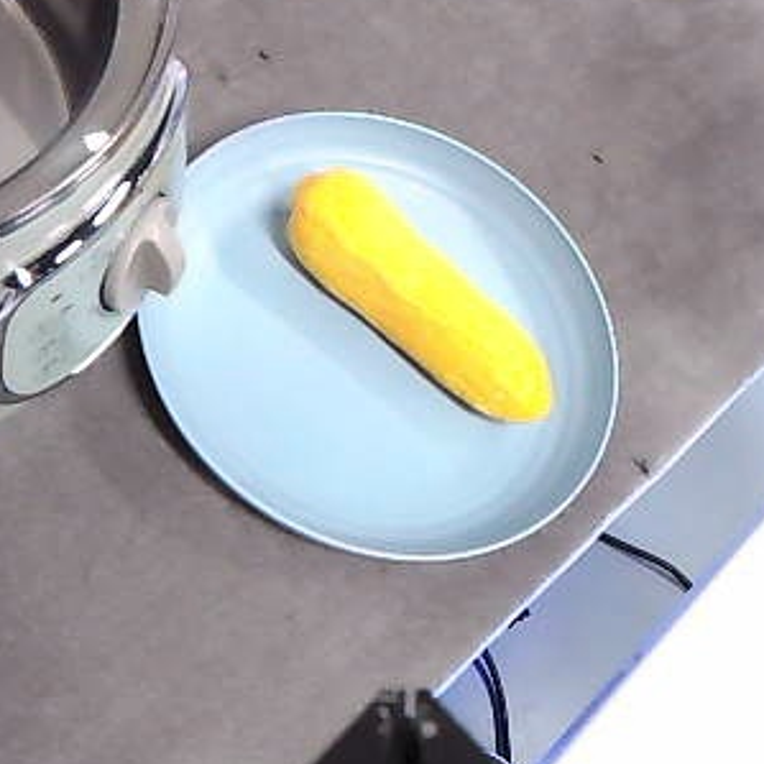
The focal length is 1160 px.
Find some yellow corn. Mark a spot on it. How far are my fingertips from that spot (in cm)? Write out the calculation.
Where the fingertips would meet: pixel (403, 729), depth ≈ 13.3 cm
Yellow corn: pixel (366, 251), depth ≈ 45.0 cm
Forward = object depth − fingertip depth = 45.0 − 13.3 = 31.7 cm
Right of the fingertips ≈ -1.5 cm
Down from the fingertips ≈ -12.1 cm
Distance = √(forward² + right² + down²) = √(31.7² + (-1.5)² + (-12.1)²) = 34.0 cm
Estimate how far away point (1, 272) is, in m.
0.308
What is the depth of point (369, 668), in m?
0.423
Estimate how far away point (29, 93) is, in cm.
42.0
